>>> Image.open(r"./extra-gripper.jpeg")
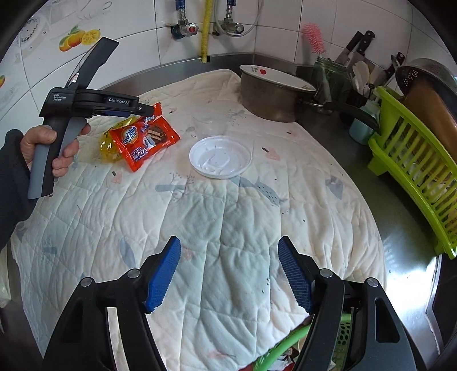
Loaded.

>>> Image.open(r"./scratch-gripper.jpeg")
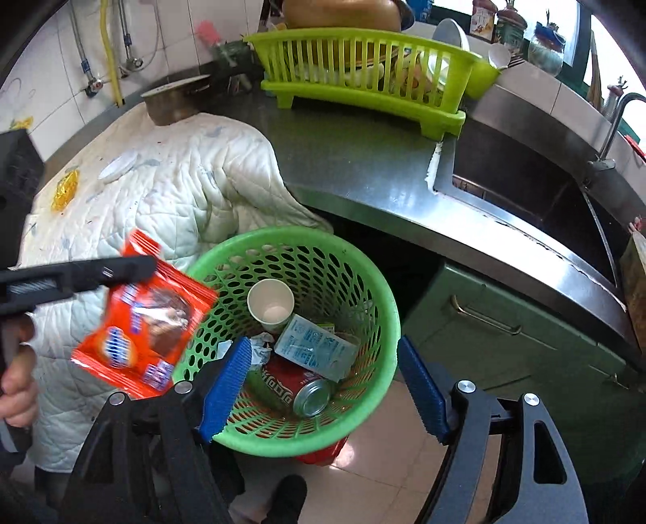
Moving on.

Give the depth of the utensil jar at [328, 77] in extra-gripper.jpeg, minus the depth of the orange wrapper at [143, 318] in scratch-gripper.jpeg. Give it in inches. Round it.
8
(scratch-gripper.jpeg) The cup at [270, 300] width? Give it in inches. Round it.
3
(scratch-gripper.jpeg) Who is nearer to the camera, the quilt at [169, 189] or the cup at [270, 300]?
quilt
